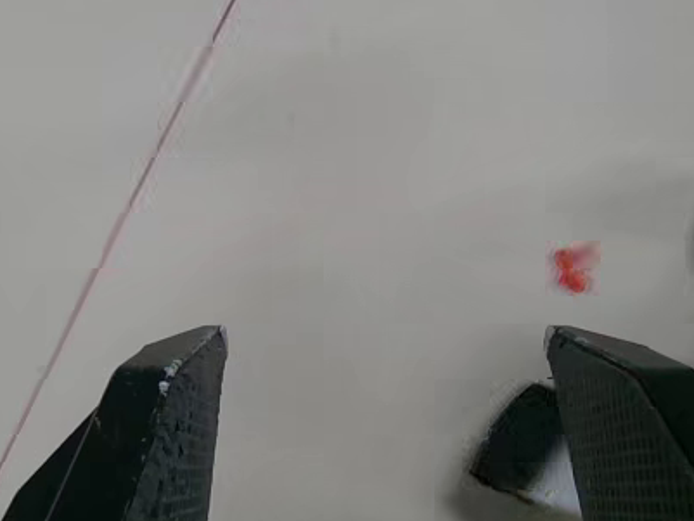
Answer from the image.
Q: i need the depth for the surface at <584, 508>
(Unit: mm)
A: 92 millimetres.
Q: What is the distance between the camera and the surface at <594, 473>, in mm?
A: 86 millimetres.
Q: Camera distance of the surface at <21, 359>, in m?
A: 0.205 metres.
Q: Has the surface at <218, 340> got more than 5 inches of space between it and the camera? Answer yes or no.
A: No.
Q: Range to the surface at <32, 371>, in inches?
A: 7.9 inches.
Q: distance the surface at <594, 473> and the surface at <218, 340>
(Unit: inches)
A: 2.1 inches.
